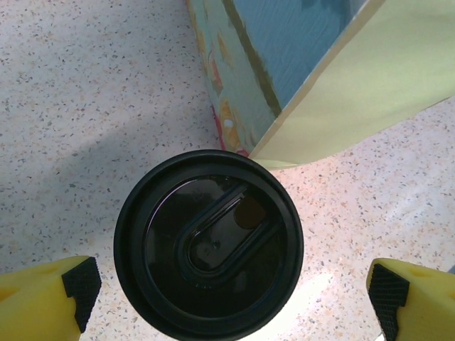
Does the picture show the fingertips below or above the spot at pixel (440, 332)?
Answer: above
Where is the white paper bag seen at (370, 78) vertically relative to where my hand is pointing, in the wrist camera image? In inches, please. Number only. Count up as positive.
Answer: 2
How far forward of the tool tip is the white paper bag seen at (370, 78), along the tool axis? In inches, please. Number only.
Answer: 1
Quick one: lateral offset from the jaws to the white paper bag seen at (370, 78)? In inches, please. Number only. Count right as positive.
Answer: 2
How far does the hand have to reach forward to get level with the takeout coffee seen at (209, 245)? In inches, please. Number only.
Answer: 1
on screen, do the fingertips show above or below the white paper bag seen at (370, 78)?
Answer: below
